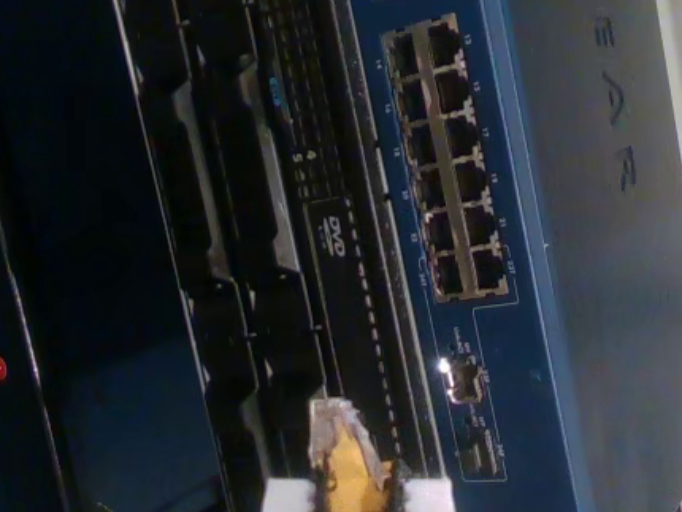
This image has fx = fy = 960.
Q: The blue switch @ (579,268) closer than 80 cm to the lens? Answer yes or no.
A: yes
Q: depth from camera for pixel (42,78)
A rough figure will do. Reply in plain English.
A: The distance between the lens and pixel (42,78) is 38 cm.
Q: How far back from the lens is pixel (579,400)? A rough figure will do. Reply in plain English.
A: Pixel (579,400) sits 31 cm from the camera.
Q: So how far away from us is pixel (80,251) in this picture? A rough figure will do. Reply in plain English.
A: Along the camera's viewing axis, pixel (80,251) is 41 cm out.
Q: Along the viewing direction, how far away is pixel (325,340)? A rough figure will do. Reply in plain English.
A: Pixel (325,340) is at a depth of 32 cm.
